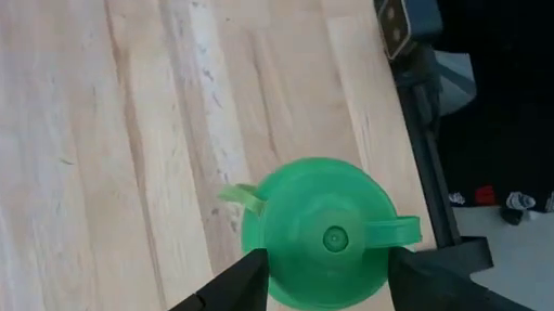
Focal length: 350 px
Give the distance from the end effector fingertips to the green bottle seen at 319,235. approx 12 millimeters
